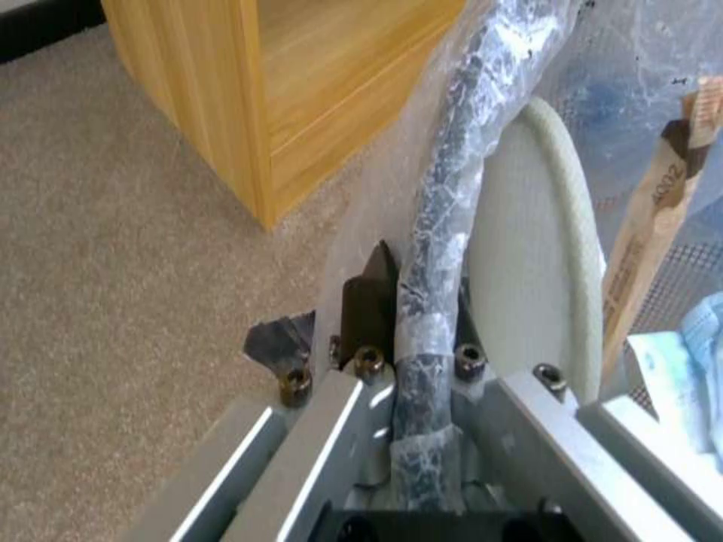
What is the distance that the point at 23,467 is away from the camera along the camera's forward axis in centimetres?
34.2

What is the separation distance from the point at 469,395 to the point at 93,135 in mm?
643

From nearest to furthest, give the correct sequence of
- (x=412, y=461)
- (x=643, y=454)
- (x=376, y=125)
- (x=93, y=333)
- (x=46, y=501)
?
(x=643, y=454), (x=412, y=461), (x=46, y=501), (x=93, y=333), (x=376, y=125)

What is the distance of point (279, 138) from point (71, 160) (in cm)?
31.9

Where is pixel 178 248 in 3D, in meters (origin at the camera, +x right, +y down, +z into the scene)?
(-0.233, -0.021, 0.471)

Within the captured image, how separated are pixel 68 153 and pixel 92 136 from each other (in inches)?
1.43

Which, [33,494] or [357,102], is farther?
[357,102]

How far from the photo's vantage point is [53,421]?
14.22 inches

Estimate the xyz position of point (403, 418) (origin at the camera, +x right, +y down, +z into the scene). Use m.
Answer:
(0.011, 0.028, 0.094)

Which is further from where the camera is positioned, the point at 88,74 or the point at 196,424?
the point at 88,74

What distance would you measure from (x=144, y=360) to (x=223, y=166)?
21.7 centimetres

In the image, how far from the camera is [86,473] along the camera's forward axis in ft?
1.132

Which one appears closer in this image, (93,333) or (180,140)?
(93,333)

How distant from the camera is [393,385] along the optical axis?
3.80 inches

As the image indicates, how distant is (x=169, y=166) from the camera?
1.753 feet

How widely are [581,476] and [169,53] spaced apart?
1.808 ft

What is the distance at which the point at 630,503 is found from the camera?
60 millimetres

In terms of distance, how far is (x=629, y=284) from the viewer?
144mm

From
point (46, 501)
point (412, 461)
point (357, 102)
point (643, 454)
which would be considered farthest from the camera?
point (357, 102)

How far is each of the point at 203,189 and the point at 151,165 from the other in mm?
86

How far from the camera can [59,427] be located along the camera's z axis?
0.360m

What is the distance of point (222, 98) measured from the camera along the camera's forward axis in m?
0.427

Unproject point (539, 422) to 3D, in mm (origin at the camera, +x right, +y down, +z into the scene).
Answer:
(37, 24, 76)
